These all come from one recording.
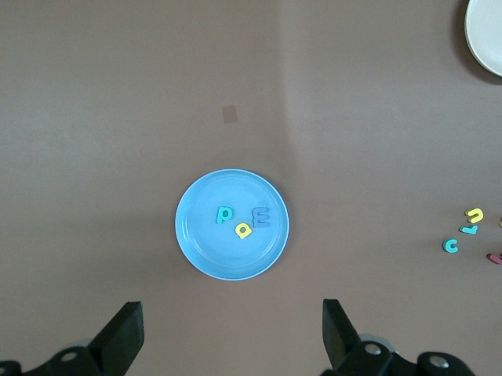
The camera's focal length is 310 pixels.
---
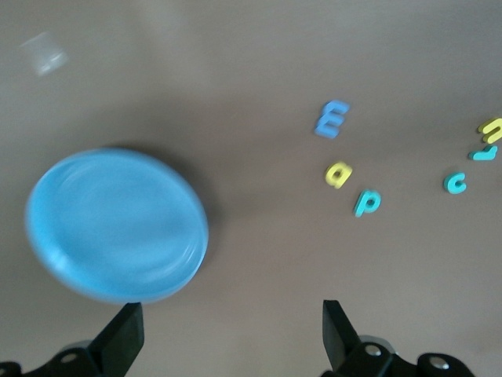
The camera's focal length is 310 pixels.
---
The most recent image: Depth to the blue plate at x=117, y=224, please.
36.3 centimeters
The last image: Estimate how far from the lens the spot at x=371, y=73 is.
31.1 centimeters
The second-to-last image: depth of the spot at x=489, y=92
52.4 centimeters
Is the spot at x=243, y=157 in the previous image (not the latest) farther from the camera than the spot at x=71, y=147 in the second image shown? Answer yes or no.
yes
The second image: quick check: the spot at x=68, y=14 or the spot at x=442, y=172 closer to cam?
the spot at x=68, y=14
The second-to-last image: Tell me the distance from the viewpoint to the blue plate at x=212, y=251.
54.9 centimeters
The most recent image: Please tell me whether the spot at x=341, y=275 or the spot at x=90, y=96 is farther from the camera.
the spot at x=341, y=275
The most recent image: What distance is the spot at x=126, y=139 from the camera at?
32.9 centimeters
